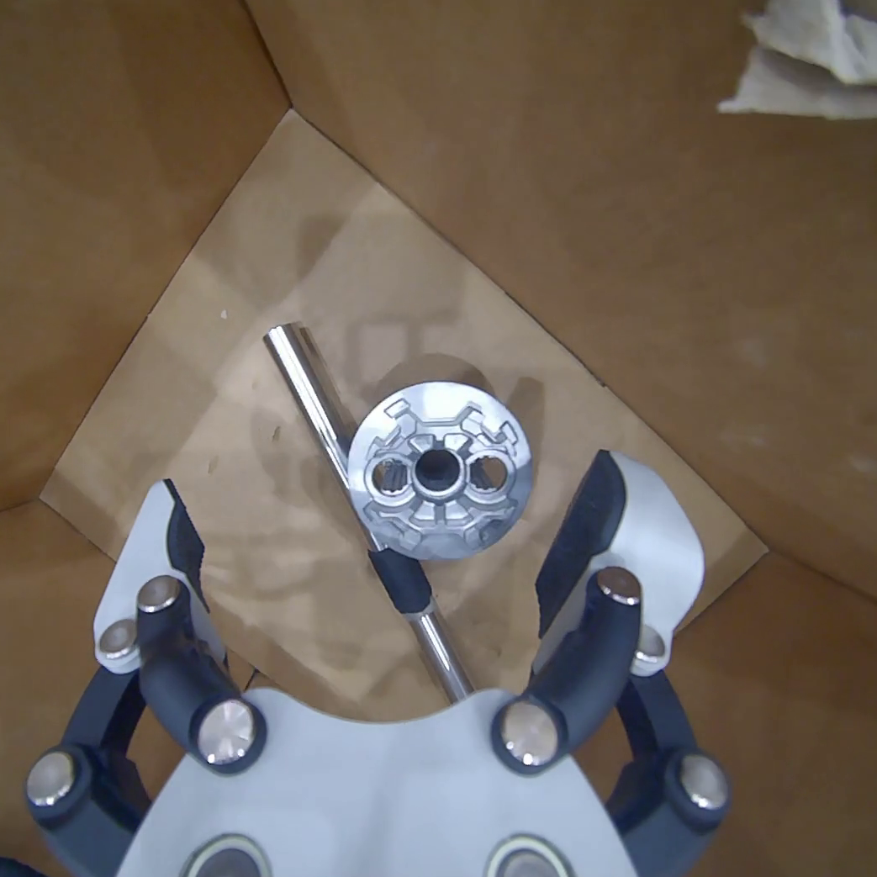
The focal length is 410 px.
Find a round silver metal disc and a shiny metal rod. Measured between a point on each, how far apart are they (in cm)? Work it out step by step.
Round silver metal disc: at (443, 477), depth: about 11.9 cm
Shiny metal rod: at (314, 397), depth: about 16.6 cm
Difference across the image: about 5.5 cm
Depth difference = 16.6 - 11.9 = 4.7 cm
Distance = sqrt(difference across the image^2 + depth difference^2) = sqrt(5.5^2 + 4.7^2) = 7.2 cm
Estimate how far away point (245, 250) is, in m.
0.170
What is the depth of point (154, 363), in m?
0.181
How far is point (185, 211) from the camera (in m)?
0.152
